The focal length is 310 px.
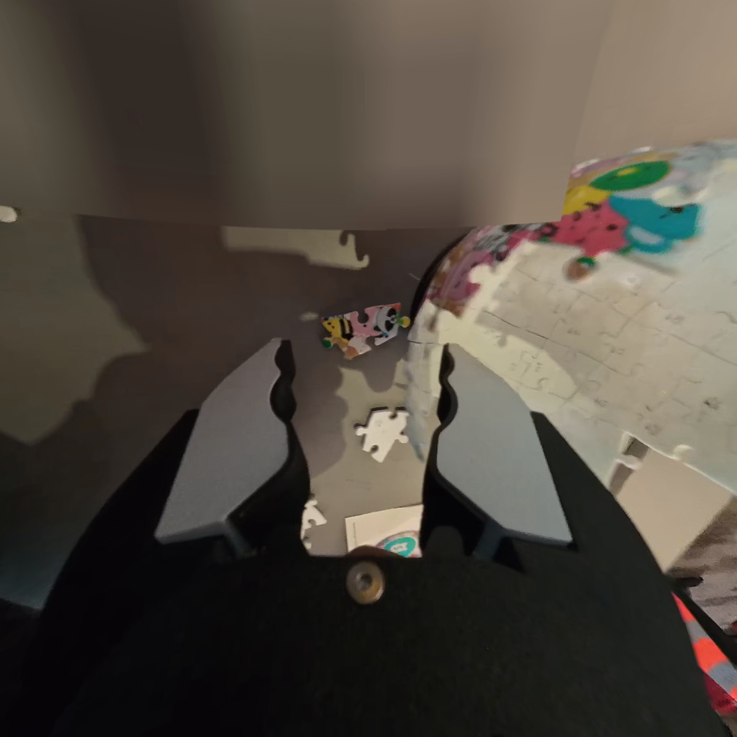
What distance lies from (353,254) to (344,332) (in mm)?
37

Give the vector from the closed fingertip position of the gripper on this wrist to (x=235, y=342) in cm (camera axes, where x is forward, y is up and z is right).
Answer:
(0.6, 0.2, -6.4)

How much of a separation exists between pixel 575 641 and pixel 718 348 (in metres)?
0.085

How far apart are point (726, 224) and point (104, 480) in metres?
0.258

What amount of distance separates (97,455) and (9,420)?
38 millimetres

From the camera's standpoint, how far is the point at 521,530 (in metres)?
0.060

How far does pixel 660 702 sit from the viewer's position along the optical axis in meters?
0.041

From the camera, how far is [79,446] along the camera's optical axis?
157mm

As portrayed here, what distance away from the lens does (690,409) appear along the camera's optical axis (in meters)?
0.097

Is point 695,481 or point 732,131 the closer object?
point 732,131

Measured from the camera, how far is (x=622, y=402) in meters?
0.143

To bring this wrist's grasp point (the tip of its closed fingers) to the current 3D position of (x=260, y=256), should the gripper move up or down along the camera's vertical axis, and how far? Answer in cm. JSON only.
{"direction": "up", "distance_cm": 3.9}

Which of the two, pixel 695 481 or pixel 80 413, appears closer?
pixel 80 413

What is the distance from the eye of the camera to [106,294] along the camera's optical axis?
13.0 centimetres

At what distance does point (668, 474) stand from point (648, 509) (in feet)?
0.149

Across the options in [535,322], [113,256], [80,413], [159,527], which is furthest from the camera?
[80,413]

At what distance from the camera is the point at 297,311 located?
5.85 inches

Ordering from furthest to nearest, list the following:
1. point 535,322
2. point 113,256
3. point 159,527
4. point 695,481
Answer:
point 695,481 → point 113,256 → point 535,322 → point 159,527

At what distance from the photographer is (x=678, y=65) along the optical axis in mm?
134

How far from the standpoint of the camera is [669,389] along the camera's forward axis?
94 mm

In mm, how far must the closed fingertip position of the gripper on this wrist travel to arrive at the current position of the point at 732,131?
207

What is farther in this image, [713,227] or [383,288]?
[383,288]

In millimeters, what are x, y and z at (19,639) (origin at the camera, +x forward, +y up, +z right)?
(194, -170, -218)

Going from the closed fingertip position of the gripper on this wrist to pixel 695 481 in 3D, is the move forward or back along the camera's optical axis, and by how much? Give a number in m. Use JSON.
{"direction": "forward", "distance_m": 0.143}

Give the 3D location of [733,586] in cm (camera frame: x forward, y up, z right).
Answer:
(229.5, -161.9, 270.8)

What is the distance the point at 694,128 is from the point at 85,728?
10.54 inches

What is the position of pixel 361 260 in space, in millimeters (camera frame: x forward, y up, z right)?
(144, 50, -3)
